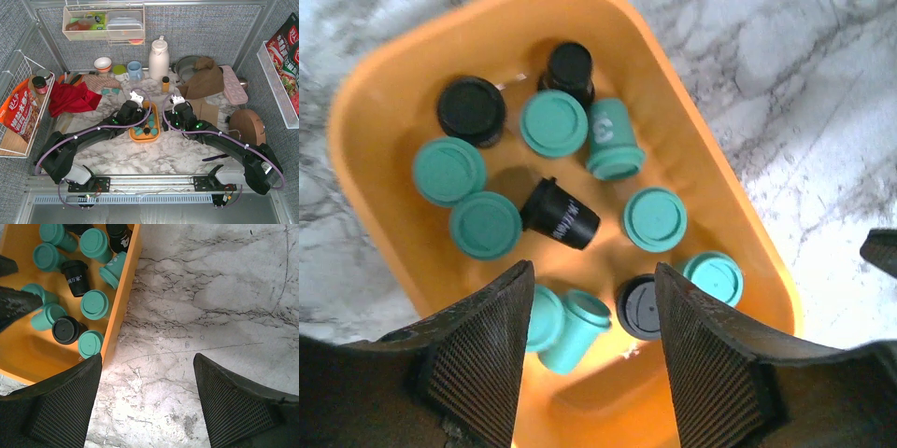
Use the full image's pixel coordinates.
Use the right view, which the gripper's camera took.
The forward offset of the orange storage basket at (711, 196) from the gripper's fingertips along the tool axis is 0.062 m.
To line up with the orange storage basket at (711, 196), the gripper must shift right.
